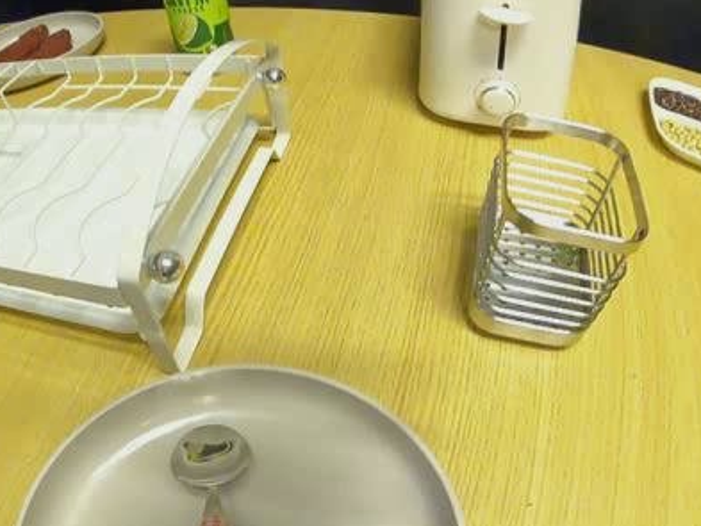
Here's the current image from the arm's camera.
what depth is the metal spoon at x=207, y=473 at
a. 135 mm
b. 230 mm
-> b. 230 mm
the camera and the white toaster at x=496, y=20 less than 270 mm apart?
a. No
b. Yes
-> a. No
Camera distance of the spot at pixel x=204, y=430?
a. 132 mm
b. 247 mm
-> b. 247 mm
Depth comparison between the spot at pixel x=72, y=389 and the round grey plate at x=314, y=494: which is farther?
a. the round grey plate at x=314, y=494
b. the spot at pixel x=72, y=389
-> b. the spot at pixel x=72, y=389
